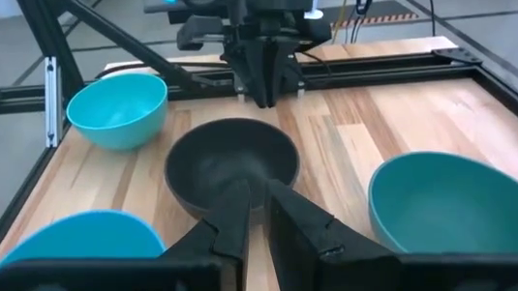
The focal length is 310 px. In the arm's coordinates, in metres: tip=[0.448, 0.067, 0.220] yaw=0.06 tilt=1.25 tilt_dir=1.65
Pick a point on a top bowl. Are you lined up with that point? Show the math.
Top bowl: at (451, 207)
Spot straight below the gripper: below the picture
Gap right in the picture ≈ 0.226 m
Gap up in the picture ≈ 0.142 m
Picture right, in the arm's axes = (cos(yaw), sin(yaw)) = (cos(0.06), sin(0.06)) = (0.998, 0.060)
Picture up, in the arm's axes = (-sin(yaw), cos(yaw)) = (-0.060, 0.998)
Move = gap right * picture right + gap up * picture up = 0.226 * (0.998, 0.060) + 0.142 * (-0.060, 0.998) = (0.217, 0.155) m
Target = tip + move = (0.448, 0.067) + (0.217, 0.155) = (0.665, 0.222) m
Length of the move = sqrt(0.217^2 + 0.155^2) = 0.267 m
Lined up (within 0.02 m)? 0.267 >= 0.02, so no
